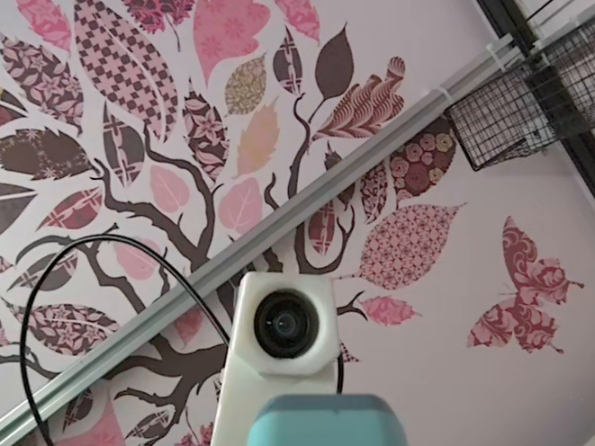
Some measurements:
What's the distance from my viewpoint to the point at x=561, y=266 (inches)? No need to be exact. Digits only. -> 33
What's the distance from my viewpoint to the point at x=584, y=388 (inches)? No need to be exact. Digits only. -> 32
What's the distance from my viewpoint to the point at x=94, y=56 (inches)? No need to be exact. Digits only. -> 29
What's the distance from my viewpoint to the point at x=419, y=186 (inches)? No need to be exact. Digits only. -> 32
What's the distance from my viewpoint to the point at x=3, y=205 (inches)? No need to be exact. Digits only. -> 28
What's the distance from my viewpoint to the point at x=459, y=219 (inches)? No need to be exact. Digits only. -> 32
